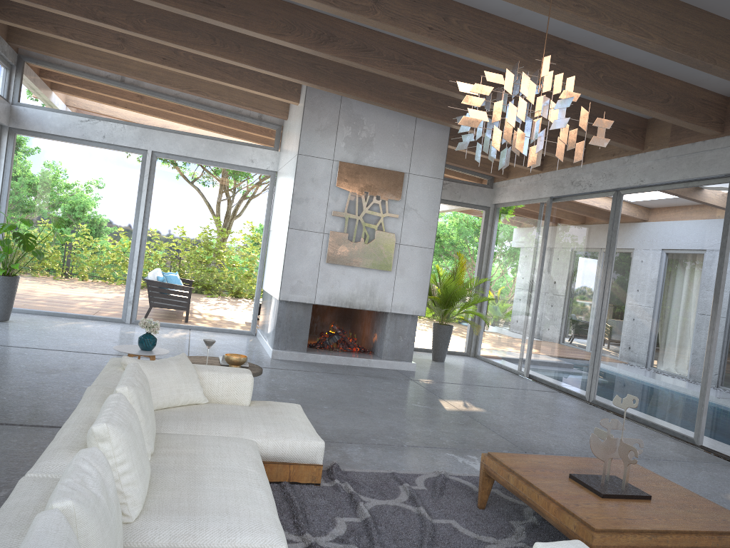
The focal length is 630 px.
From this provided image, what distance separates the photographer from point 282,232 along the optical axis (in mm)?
8667

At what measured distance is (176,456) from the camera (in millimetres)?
3085

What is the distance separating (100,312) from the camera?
968 centimetres

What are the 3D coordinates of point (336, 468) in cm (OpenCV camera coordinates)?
(-19, 125, 407)

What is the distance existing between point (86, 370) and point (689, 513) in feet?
17.2

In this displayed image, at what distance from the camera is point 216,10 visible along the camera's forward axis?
6142 millimetres

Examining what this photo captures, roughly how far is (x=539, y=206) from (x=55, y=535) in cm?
912

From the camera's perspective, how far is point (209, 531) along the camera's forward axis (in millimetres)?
2369

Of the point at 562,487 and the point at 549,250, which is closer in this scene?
the point at 562,487

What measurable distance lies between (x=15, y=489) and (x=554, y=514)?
2.31m

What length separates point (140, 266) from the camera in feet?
32.0

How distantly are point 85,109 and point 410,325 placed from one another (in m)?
5.82

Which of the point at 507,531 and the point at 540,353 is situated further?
the point at 540,353

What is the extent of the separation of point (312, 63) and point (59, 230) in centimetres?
476

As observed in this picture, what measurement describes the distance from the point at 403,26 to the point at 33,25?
507cm

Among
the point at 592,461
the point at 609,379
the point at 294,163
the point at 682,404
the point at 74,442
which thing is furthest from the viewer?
the point at 294,163

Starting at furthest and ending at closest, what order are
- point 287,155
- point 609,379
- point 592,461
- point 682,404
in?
point 287,155
point 609,379
point 682,404
point 592,461

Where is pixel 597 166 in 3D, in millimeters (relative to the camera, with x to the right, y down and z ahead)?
(3058, -1409, 8305)

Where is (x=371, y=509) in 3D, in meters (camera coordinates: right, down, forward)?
(0.04, 1.32, 3.55)

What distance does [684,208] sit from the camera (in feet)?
22.8

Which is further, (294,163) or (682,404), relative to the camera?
(294,163)

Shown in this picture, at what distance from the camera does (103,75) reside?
954 centimetres

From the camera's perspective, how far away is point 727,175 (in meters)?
6.33
